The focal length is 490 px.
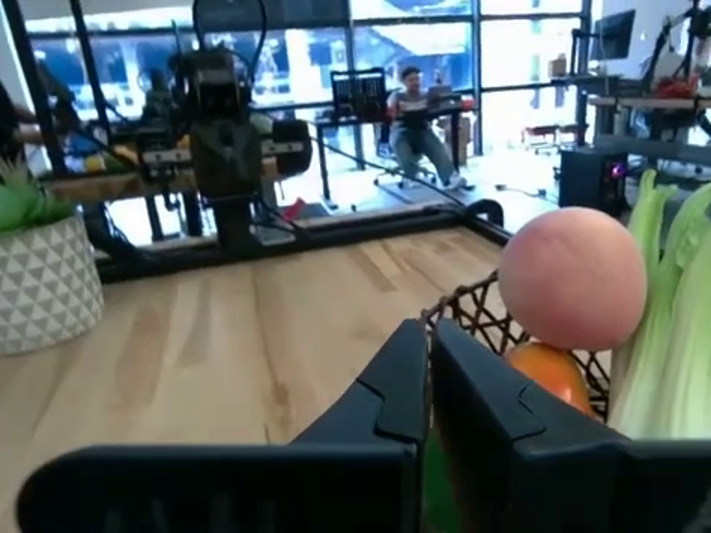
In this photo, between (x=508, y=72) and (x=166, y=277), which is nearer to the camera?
(x=166, y=277)

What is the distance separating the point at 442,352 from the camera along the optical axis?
88 mm

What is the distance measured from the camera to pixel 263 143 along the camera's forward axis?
1.831 ft

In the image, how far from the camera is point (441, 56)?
4442 mm

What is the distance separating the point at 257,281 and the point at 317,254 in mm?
121

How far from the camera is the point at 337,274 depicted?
2.238 feet

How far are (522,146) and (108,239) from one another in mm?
4445

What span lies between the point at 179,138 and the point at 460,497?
1.779 ft

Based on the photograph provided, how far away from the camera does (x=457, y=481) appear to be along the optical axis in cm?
8.1

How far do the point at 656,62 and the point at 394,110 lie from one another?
204.2 centimetres

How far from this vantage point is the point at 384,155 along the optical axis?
14.471ft

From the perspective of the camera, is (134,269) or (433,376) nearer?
(433,376)

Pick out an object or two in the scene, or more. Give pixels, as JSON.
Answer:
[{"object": "onion", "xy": [571, 278]}]

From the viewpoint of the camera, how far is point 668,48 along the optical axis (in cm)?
322.8

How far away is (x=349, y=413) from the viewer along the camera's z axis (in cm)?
6.5

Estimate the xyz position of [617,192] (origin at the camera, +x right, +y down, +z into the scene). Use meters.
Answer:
(1.840, -0.518, 3.287)

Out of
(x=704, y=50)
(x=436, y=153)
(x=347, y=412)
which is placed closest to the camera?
(x=347, y=412)

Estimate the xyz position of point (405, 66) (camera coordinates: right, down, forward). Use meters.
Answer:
(0.463, -1.833, 4.449)
